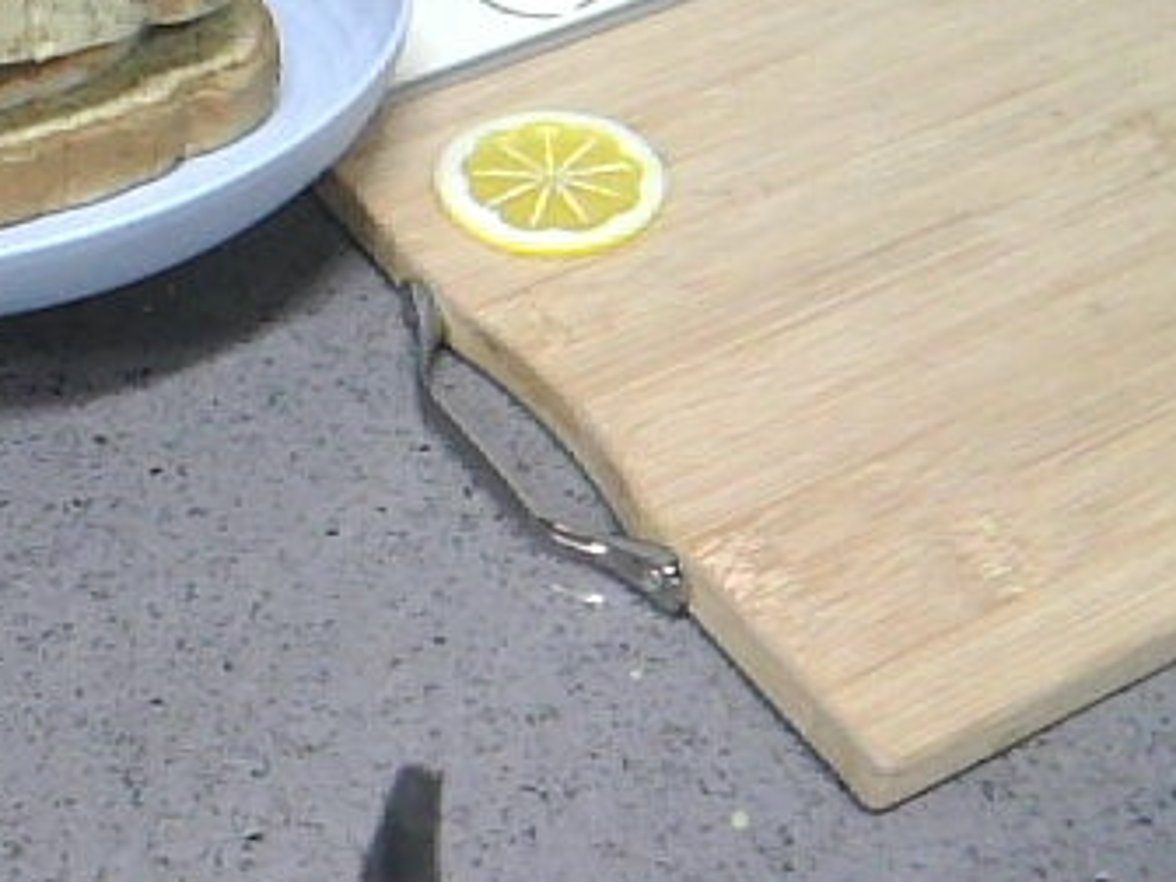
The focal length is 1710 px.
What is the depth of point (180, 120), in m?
0.430
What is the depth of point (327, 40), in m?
0.468
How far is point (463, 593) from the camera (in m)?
0.375
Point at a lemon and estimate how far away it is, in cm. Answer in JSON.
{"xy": [551, 180], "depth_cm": 43.7}
